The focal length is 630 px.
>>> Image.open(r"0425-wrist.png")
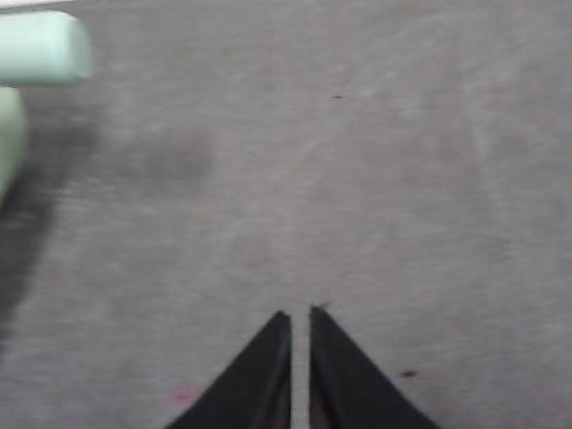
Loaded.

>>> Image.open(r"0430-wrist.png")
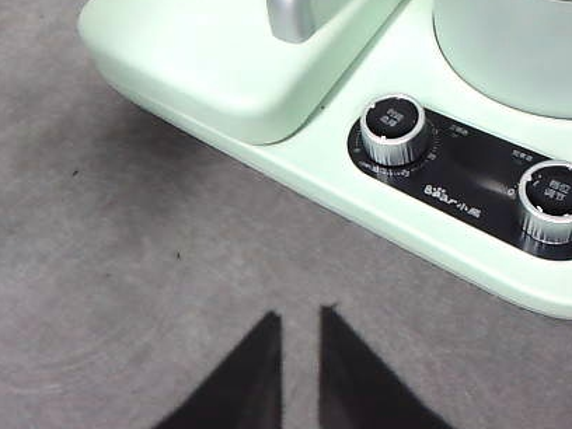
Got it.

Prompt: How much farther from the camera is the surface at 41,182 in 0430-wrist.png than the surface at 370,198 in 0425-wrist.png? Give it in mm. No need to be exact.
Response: 106

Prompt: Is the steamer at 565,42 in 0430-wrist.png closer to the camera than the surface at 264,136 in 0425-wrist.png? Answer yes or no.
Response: Yes

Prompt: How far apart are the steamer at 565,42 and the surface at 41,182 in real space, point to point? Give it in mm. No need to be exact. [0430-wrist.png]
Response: 347

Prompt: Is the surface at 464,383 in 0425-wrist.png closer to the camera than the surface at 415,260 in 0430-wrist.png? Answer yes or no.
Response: Yes

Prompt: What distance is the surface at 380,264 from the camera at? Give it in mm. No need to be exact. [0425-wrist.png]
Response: 301

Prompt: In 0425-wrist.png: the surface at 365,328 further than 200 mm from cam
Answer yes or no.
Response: Yes

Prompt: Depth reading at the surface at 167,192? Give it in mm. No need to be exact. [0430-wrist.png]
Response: 418

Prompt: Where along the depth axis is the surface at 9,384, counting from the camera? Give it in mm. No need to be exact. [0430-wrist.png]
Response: 379

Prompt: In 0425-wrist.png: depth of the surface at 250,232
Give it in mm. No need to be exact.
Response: 329

